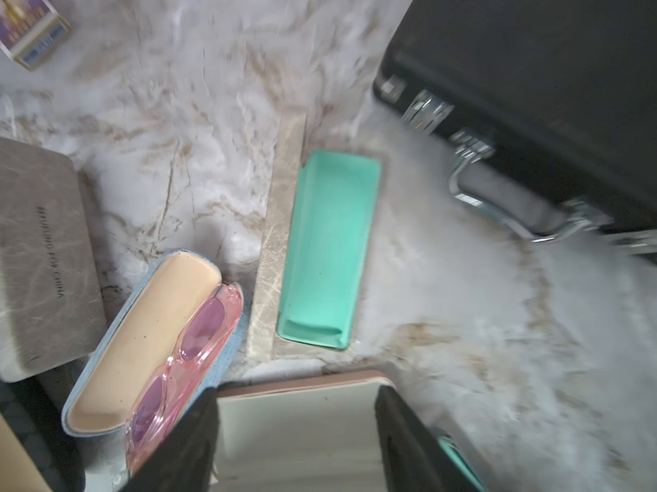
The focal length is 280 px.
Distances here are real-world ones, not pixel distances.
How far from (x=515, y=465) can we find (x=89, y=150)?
19.00 inches

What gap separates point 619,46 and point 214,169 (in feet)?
1.087

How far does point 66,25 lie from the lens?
244 mm

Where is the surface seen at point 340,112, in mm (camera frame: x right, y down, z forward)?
(10, -121, 272)

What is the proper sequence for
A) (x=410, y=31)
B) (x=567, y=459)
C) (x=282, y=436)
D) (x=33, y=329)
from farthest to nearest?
(x=567, y=459)
(x=282, y=436)
(x=410, y=31)
(x=33, y=329)

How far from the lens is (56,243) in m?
0.180

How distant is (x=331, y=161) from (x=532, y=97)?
151 millimetres

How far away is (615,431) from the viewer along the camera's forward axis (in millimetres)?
275

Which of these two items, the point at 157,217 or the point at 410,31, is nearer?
the point at 410,31

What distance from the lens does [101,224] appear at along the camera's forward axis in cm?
24.3

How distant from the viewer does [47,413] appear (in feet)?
0.644

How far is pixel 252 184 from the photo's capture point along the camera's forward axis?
26.1cm

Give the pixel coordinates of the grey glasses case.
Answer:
[329,247]

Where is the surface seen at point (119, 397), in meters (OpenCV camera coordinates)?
(-0.170, 0.115, 0.208)

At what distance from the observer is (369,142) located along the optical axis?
271mm

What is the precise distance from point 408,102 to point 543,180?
12.5 cm

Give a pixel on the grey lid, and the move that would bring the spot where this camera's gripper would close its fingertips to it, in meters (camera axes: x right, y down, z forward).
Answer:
(278, 239), offset (-0.024, -0.055, 0.084)

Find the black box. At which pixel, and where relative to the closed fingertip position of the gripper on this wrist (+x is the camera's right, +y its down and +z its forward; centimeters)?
(551, 85), offset (17.1, -16.1, 12.7)

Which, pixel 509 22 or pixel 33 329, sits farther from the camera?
pixel 509 22

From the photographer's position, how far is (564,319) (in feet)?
0.906
